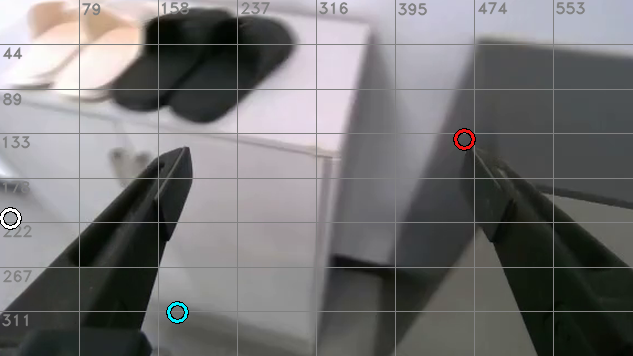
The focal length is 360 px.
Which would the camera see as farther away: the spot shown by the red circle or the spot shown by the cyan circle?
the spot shown by the cyan circle

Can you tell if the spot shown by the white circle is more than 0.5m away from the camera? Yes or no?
yes

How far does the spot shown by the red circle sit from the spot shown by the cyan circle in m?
0.772m

